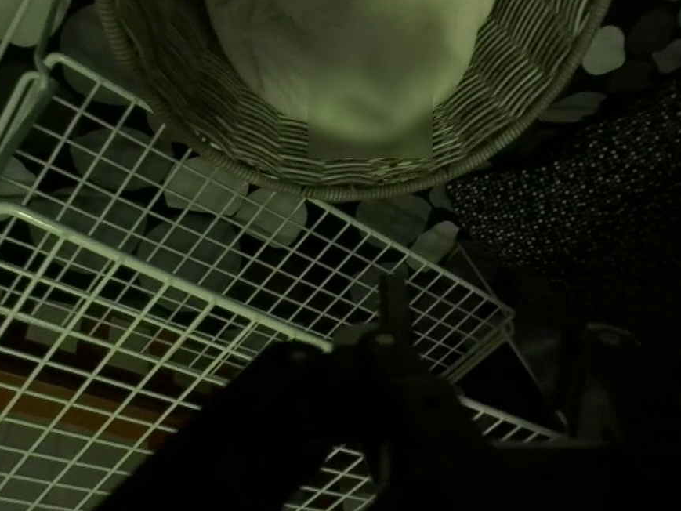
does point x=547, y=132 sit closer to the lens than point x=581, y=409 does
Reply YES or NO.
NO
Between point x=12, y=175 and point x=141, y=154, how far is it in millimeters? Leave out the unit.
136
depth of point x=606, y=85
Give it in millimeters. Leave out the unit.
683
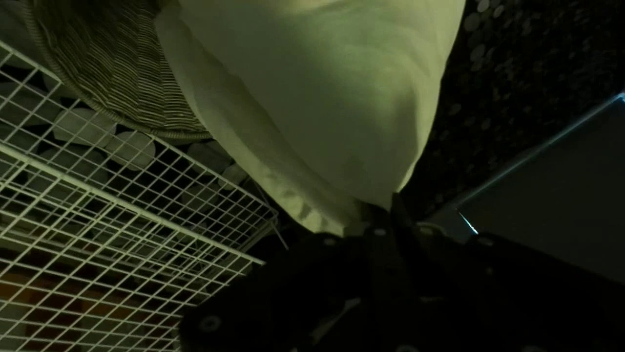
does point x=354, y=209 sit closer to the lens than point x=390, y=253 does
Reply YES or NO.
NO
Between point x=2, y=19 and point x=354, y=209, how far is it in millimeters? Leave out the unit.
620
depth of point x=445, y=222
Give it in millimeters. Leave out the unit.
1426
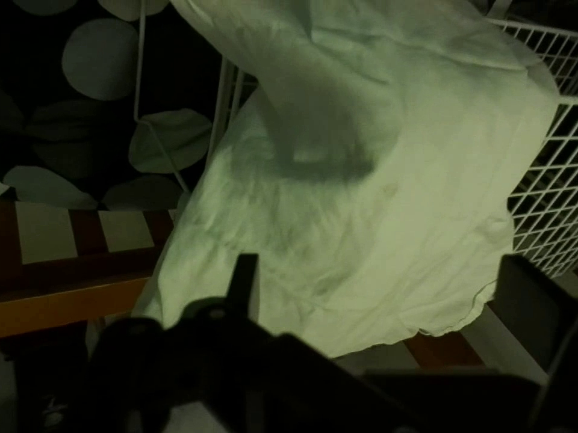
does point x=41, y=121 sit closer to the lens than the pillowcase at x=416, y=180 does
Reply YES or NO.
NO
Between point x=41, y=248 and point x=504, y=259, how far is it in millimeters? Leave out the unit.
575
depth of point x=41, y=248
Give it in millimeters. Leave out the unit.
571
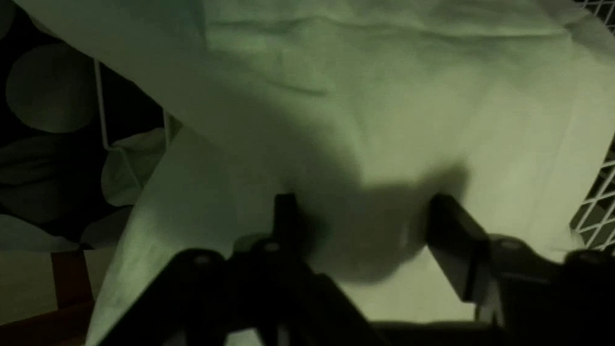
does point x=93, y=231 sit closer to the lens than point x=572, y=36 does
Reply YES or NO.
NO
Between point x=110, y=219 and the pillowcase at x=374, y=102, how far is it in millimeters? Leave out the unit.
453
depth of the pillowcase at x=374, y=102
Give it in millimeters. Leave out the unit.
143
